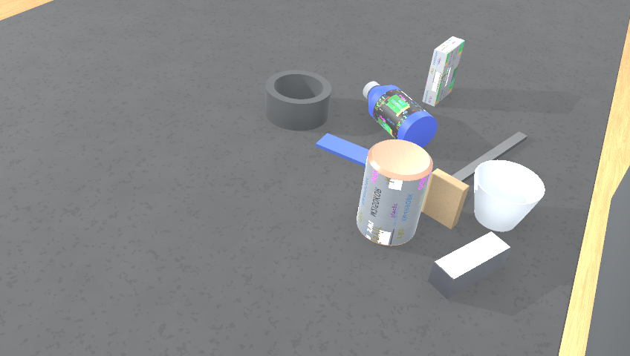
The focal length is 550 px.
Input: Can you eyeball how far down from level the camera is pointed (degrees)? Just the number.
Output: 39
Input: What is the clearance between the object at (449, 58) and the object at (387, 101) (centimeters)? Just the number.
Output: 6.5
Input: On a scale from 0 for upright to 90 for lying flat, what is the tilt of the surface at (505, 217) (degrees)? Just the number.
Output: 15
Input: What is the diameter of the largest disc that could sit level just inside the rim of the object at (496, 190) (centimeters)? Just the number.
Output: 8.2
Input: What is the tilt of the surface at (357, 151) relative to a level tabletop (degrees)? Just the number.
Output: 0
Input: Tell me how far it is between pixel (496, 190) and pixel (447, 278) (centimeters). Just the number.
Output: 19.1
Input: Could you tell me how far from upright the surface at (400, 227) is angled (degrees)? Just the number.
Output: 0
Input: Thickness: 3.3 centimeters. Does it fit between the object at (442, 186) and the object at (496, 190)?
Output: No
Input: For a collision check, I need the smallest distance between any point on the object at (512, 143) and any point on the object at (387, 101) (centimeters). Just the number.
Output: 6.7
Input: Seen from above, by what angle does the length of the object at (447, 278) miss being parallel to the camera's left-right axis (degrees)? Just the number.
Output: 34
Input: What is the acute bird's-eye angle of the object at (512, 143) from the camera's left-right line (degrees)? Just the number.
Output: 43
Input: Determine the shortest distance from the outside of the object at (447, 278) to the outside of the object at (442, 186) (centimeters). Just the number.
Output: 4.7
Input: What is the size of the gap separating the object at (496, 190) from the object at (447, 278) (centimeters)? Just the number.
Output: 3.2
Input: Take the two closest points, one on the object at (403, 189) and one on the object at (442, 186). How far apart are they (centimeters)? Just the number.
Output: 2.1
